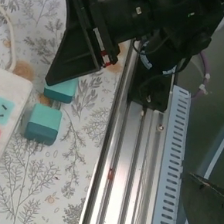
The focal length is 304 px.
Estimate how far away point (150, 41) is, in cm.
49.7
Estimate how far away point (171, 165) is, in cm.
47.4
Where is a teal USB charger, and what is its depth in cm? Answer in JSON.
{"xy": [62, 90], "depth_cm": 42.2}
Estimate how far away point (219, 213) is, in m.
0.10
